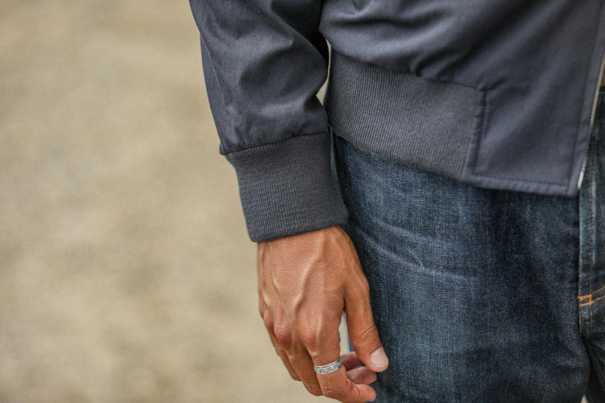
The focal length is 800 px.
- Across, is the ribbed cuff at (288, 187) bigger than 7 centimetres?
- Yes.
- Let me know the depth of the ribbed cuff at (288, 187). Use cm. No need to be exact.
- Close to 72 centimetres.
